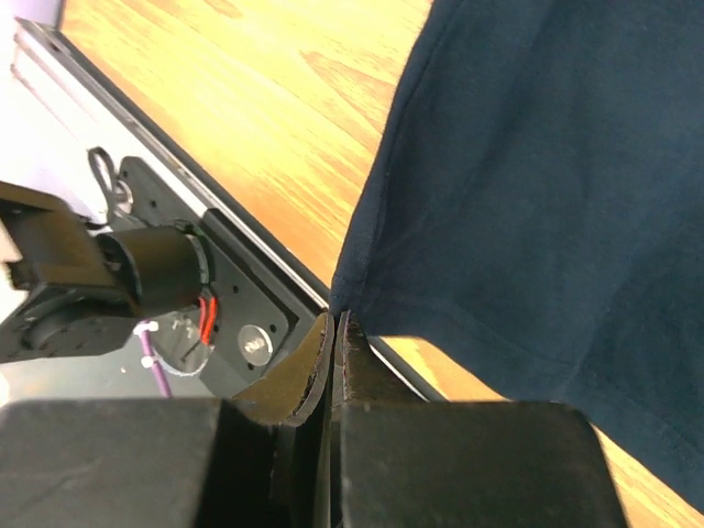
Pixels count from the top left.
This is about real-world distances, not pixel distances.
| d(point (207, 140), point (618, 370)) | 0.283 meters. |
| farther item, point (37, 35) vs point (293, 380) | Point (37, 35). |
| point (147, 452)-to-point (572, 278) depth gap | 0.168 meters. |
